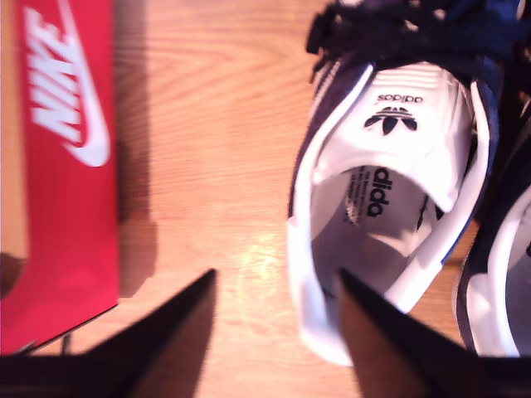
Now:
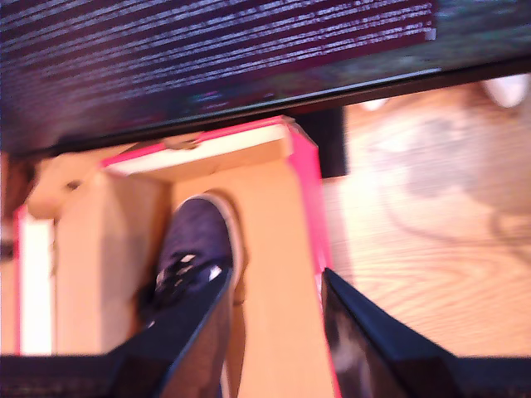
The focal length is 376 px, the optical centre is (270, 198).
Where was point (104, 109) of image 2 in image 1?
out of view
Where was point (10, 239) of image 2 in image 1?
out of view
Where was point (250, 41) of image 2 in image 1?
out of view
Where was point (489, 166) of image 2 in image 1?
out of view
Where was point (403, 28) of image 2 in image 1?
out of view
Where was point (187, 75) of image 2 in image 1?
out of view
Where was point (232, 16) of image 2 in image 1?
out of view
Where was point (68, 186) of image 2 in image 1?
out of view
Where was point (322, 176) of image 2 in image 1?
out of view
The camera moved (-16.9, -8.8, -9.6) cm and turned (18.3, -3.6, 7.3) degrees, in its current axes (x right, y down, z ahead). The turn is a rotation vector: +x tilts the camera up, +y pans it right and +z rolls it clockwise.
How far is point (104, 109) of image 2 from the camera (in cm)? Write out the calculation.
Same point in image 1: out of view, so can't triangulate
Depth by eye ≈ 33.1 cm
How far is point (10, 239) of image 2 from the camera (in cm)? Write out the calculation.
Same point in image 1: out of view, so can't triangulate
Depth by eye ≈ 56.3 cm
